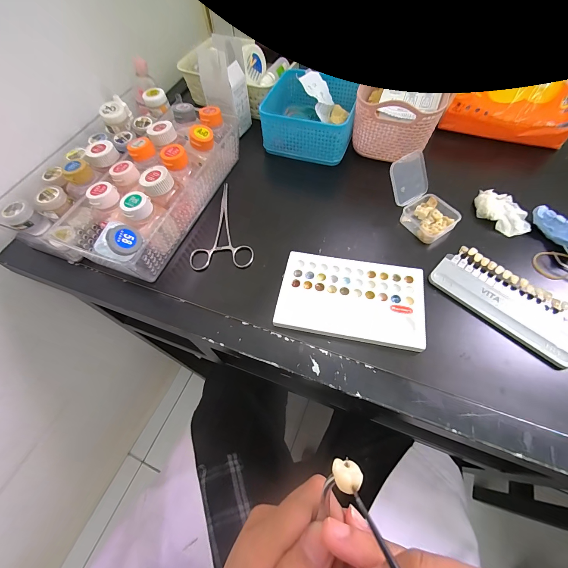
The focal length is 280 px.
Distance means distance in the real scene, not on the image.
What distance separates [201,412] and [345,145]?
46.1 centimetres

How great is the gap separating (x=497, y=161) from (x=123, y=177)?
1.833 ft

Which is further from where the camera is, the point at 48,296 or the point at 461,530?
the point at 48,296

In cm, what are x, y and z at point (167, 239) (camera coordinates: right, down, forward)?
(-13.8, -5.2, 32.8)

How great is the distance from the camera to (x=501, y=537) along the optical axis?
729mm

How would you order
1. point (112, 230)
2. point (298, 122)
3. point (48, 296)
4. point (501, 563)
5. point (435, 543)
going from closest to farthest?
point (112, 230)
point (435, 543)
point (298, 122)
point (48, 296)
point (501, 563)

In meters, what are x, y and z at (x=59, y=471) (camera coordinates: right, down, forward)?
(-0.488, 0.408, 0.602)

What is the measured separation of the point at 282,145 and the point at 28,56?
1.218ft

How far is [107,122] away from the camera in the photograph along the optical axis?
0.367 meters

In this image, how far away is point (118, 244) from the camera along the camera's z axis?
0.878 feet

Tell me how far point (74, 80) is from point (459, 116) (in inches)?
25.00

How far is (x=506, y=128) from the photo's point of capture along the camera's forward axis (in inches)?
15.61

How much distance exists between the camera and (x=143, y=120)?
39.4cm

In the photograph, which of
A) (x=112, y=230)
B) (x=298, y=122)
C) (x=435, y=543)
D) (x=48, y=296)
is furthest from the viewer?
(x=48, y=296)

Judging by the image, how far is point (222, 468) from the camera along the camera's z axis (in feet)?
1.131

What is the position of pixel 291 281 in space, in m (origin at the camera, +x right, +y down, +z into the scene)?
(0.008, -0.003, 0.314)

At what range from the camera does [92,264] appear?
0.360m

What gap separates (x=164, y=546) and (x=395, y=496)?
25.6 centimetres

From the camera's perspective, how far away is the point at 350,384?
264 millimetres

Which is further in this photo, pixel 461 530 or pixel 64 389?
pixel 64 389

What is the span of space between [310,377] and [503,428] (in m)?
0.170

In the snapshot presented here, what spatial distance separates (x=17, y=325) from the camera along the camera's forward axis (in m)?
0.440
